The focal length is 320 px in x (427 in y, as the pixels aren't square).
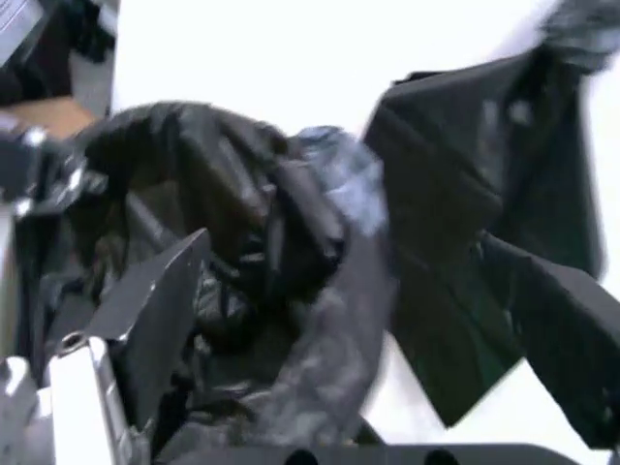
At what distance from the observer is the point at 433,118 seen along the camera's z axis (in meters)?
0.400

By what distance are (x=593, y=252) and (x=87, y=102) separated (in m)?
1.078

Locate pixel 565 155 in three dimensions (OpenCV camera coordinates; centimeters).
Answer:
(28.9, -6.8, 34.5)

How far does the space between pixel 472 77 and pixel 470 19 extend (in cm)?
5.7

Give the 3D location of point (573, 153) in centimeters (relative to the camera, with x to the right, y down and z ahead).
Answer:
(29.5, -6.9, 34.1)

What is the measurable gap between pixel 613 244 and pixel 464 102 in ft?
0.688

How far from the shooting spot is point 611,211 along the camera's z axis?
1.161ft

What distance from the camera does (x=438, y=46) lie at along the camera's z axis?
1.331 feet

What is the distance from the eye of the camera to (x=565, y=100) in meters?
0.333

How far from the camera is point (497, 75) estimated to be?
0.364 meters

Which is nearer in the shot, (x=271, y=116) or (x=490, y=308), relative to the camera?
(x=490, y=308)

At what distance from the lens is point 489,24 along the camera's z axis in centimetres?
37.3

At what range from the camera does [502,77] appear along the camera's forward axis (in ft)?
1.188

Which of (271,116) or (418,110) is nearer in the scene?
(418,110)

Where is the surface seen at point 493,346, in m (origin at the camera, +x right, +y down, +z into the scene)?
(0.249, 0.109, 0.412)

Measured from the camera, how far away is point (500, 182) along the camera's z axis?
0.394m

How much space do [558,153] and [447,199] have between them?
123mm

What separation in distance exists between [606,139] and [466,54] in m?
0.167

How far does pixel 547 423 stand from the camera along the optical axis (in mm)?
440

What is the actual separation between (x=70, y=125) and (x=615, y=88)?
0.921 metres
